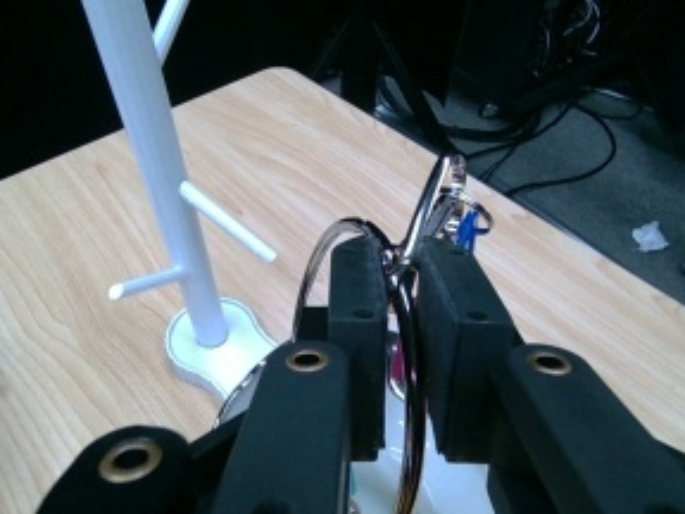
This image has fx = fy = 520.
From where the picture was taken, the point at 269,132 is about 19.7 inches away.
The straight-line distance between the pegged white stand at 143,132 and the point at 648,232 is 54.6 inches.
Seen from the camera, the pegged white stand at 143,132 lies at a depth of 8.3 inches.
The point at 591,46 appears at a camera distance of 64.9 inches.
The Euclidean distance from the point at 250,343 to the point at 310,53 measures 49.9 inches.
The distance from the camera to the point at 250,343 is 12.8 inches.
